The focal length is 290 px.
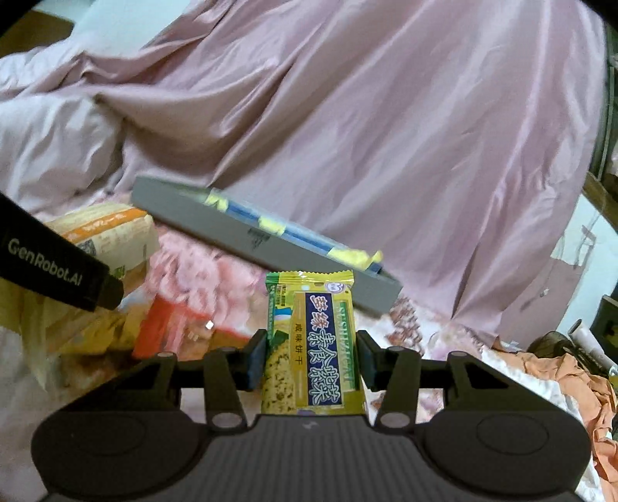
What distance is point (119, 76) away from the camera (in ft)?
1.22

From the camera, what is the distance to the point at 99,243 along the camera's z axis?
0.12 metres

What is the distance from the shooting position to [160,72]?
43.4 centimetres

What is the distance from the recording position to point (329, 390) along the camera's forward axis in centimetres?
11.5

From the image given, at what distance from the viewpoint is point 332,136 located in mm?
569

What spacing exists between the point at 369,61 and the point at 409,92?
0.14m

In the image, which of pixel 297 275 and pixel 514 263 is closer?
pixel 297 275

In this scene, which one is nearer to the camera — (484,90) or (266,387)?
(266,387)

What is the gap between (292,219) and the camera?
595mm

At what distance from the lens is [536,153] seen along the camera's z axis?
0.51 m

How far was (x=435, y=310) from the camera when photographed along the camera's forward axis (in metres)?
0.63

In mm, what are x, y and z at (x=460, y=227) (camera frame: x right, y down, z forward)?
(345, -95, 596)

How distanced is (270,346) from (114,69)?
0.60m

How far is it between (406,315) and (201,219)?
281 millimetres

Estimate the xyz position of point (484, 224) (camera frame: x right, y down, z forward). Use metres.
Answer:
(0.429, -0.111, 0.614)

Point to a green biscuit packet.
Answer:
(311,348)

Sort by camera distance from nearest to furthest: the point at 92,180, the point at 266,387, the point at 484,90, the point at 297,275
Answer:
the point at 266,387, the point at 297,275, the point at 92,180, the point at 484,90

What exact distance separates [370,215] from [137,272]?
1.610 ft
